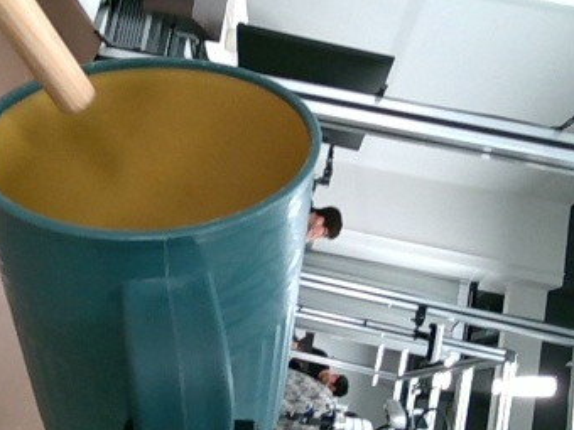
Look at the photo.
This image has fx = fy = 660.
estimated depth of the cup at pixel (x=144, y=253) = 11.9 cm
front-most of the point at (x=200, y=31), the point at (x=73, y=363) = The point at (x=73, y=363)
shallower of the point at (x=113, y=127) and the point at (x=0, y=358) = The point at (x=113, y=127)
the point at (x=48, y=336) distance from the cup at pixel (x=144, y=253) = 3.7 cm
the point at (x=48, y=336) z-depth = 13.8 cm
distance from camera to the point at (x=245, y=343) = 14.3 cm
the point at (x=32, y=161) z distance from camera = 15.9 cm
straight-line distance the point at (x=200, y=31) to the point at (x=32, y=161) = 84.9 cm
